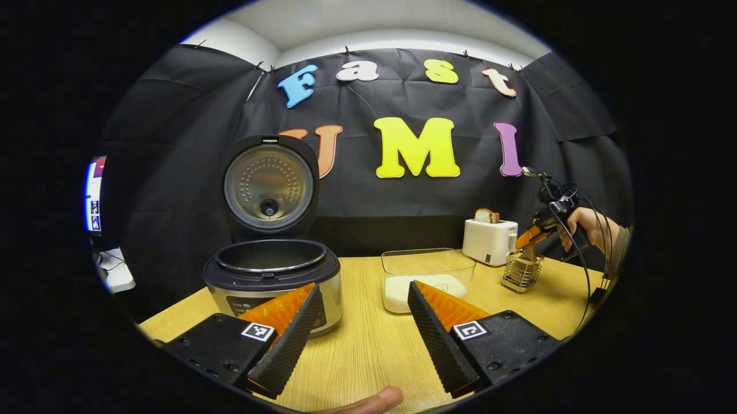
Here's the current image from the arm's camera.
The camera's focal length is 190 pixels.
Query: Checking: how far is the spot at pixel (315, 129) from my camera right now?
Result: 27.6 inches
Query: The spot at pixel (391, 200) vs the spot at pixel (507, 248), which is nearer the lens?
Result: the spot at pixel (507, 248)
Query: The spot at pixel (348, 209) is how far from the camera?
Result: 26.5 inches
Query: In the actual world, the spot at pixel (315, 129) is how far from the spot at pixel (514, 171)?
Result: 35.2 inches
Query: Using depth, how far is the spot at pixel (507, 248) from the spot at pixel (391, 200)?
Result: 18.0 inches
